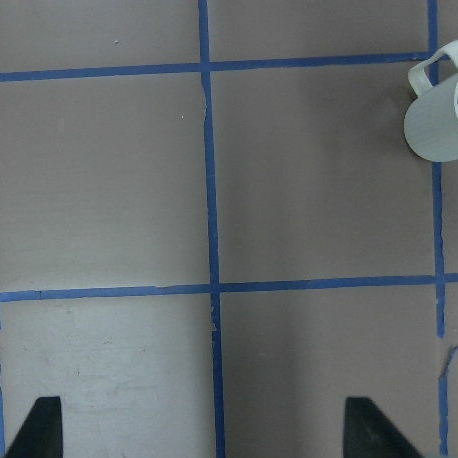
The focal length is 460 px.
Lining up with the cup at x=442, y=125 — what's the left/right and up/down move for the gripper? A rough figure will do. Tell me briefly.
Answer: Adjust 24 centimetres right and 13 centimetres up.
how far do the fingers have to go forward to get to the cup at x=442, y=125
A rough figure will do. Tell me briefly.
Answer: 28 centimetres along the approach axis.
